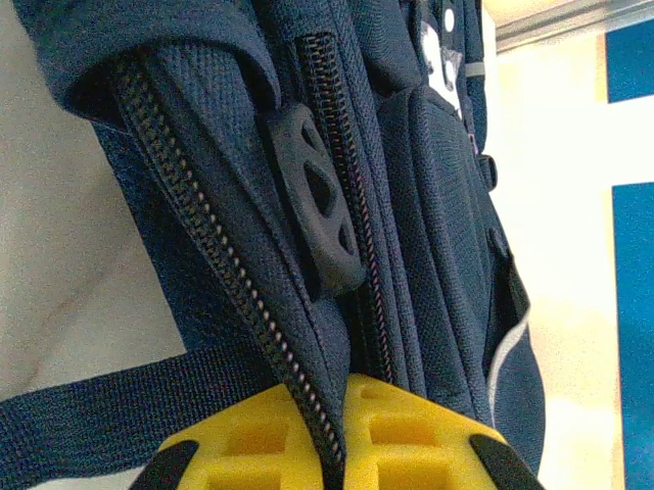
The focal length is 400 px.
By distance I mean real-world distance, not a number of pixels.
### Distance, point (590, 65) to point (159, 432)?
roughly 0.665 m

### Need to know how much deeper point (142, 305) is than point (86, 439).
roughly 0.050 m

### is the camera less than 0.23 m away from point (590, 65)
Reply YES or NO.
NO

